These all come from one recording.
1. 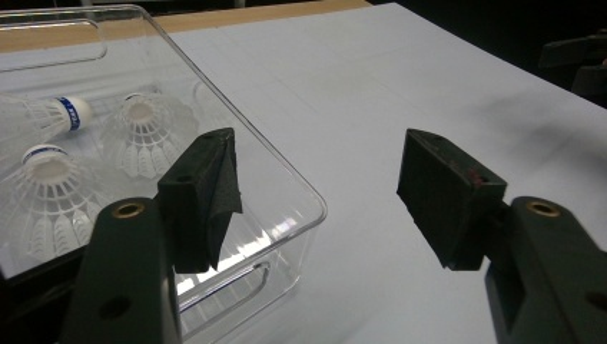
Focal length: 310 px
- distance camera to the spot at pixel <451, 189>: 8.3 cm.
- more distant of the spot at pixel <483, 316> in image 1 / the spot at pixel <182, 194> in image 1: The spot at pixel <483, 316> in image 1.
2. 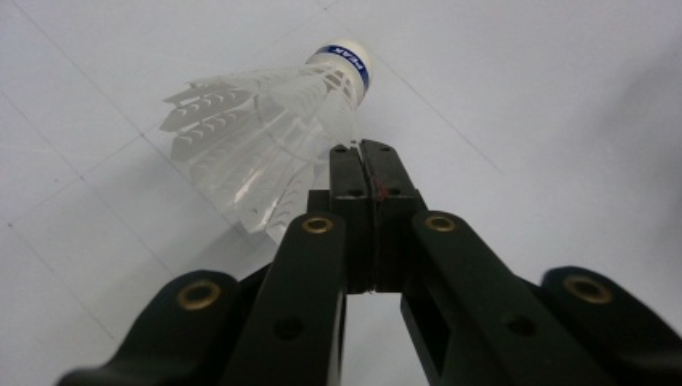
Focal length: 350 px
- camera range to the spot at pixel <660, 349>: 5.0 cm.
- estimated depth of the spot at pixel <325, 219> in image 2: 8.2 cm.
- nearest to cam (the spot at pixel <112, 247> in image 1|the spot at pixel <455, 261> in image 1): The spot at pixel <112, 247> in image 1.
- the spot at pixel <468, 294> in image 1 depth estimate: 29.2 cm.
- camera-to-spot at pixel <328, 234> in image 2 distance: 7.7 cm.
